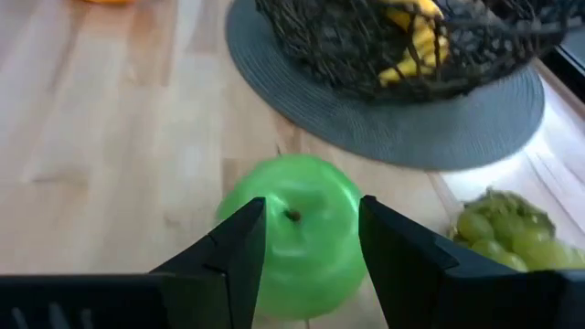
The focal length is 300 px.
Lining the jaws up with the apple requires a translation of 10 mm to the left and 19 mm down.
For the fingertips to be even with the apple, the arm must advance 15 mm.
